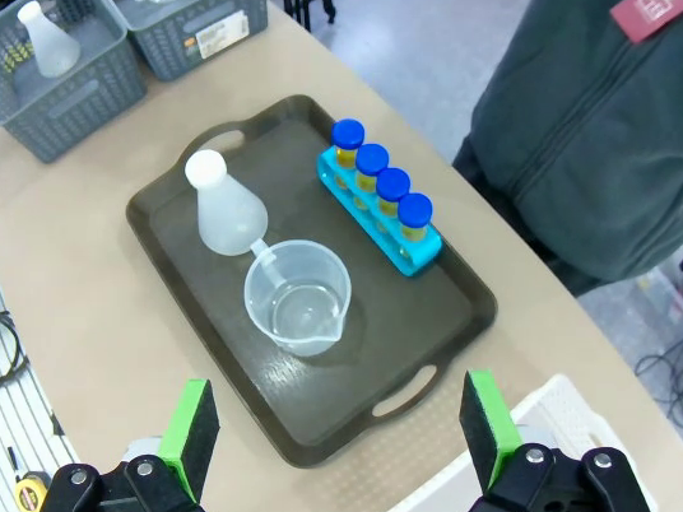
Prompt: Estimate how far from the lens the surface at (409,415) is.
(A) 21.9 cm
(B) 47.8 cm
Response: B

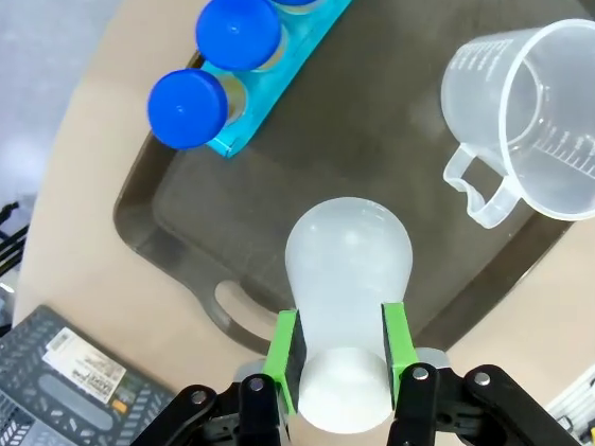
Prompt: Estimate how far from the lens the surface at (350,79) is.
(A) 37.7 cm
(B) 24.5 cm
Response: B

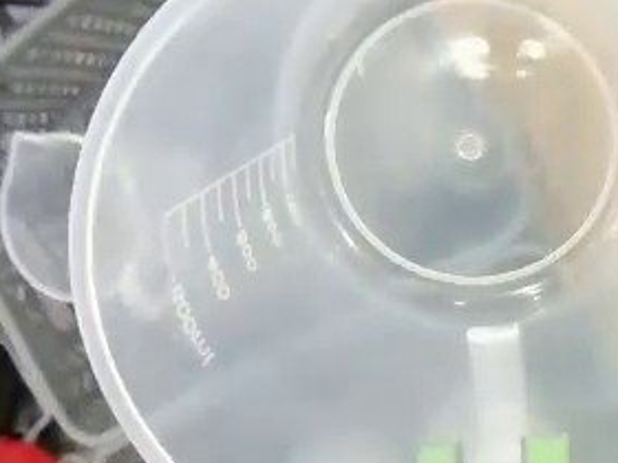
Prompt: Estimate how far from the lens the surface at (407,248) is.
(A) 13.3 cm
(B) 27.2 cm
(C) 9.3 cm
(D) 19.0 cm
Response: D

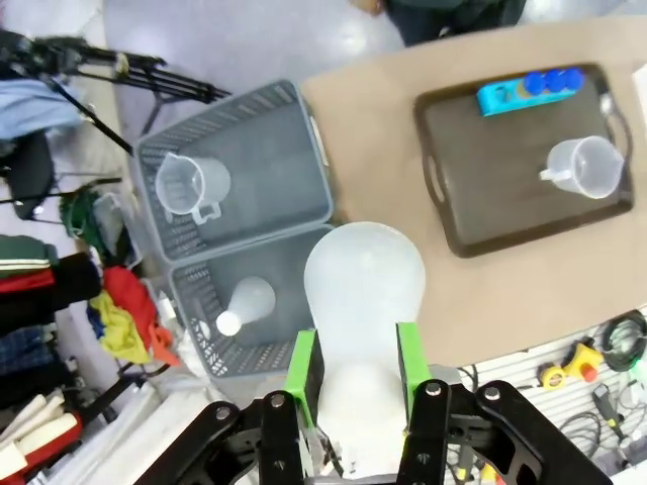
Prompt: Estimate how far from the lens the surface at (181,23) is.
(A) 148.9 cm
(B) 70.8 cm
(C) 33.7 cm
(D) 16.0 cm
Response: A

